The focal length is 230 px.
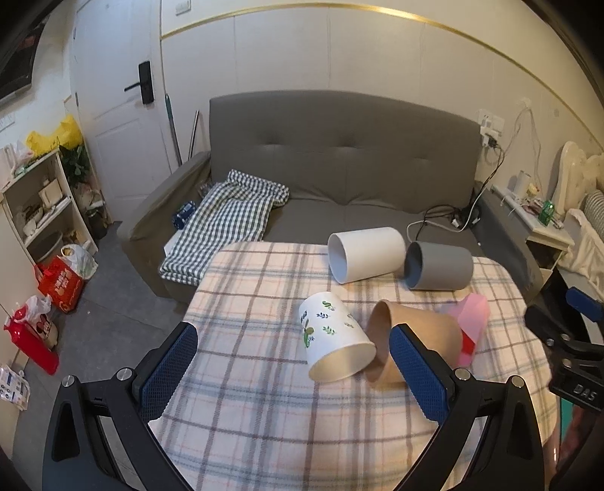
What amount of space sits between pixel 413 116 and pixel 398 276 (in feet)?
2.342

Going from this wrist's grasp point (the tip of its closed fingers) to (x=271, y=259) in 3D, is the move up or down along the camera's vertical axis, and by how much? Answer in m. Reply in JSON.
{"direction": "up", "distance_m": 0.033}

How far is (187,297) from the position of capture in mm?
718

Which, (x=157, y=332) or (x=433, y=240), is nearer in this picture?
(x=433, y=240)

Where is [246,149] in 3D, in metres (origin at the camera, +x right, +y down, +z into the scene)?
(-0.196, -0.453, 0.876)

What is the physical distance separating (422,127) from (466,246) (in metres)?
0.486

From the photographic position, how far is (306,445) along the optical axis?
174mm

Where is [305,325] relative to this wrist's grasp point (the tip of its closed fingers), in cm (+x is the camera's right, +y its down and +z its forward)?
(1.3, 3.5, 10.5)

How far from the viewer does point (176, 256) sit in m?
0.659

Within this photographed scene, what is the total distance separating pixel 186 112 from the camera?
2.927 feet

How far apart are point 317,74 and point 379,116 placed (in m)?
0.310

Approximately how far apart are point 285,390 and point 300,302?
12.4cm

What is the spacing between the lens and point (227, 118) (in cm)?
81.9

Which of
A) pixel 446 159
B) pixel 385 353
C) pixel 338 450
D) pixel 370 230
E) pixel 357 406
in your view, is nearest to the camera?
pixel 338 450

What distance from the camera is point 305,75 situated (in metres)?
0.731

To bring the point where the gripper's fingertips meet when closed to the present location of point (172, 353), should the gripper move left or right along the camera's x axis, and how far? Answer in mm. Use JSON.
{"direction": "left", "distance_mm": 48}

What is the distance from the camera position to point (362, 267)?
30.3 cm

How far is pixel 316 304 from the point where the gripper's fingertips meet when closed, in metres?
0.117

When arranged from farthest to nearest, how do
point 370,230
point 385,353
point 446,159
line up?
point 446,159, point 370,230, point 385,353

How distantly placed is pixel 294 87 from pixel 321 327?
956mm

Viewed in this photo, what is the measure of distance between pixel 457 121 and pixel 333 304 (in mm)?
932

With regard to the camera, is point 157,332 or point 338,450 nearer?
point 338,450

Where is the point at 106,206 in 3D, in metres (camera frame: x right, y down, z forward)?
(-1.517, -0.426, 1.395)

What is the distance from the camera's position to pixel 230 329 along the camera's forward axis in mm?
280

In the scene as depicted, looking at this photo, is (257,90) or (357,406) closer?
(357,406)

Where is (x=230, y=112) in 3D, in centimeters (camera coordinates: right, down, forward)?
(-26.3, -60.6, 80.3)

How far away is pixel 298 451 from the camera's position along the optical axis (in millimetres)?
169
